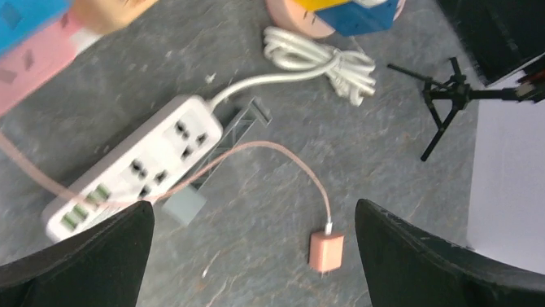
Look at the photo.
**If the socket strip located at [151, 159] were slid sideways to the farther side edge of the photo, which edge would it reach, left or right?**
Right.

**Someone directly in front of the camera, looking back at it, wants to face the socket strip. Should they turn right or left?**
Right.

